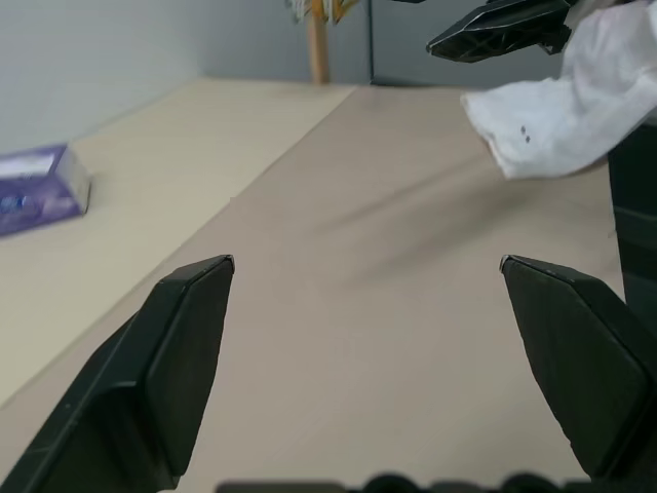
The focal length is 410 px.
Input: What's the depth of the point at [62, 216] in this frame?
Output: 48.8 cm
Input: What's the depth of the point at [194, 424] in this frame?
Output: 7.5 cm
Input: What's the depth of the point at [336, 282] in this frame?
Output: 33.0 cm
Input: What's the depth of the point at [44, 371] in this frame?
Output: 30.4 cm
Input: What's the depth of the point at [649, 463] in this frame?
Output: 6.0 cm
